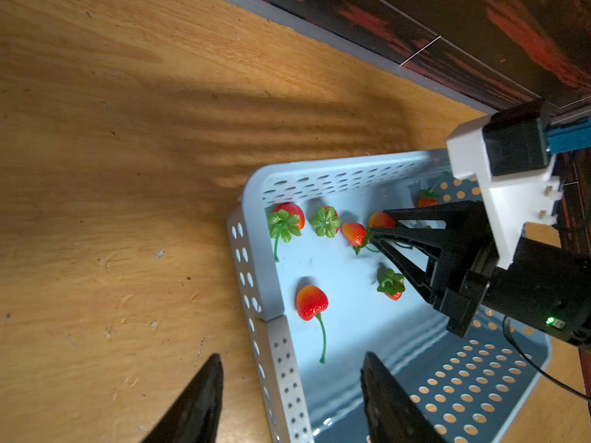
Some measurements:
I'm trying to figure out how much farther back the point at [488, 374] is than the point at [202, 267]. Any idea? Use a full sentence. The distance from the camera to the point at [488, 374] minus the distance to the point at [202, 267] comes out to 78 mm.
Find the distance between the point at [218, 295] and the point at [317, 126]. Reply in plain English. Straight-line distance, the point at [218, 295] to the point at [317, 126]: 178 mm.
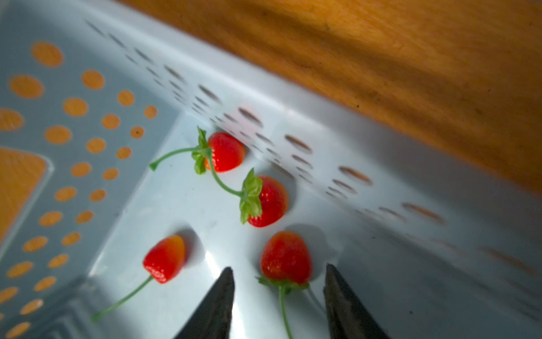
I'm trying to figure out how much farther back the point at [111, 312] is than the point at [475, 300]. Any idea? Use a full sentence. The distance from the camera to the point at [111, 312] minus the distance to the point at [475, 300] comes out to 40 mm.
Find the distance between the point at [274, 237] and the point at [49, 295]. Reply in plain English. Straight-line distance, the point at [274, 237] to the point at [49, 295]: 151 mm.
